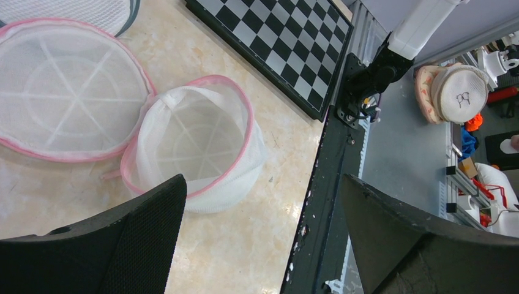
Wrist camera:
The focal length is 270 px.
Would the laundry bag at x=199, y=140 remain out ahead of the end effector after it moves 4.5 in forward? Answer yes or no. Answer: Yes
How far do the fingertips need to slide left or right to match up with the laundry bag at x=199, y=140? Tell me briefly. Answer: Should be 3.6 in to the left.
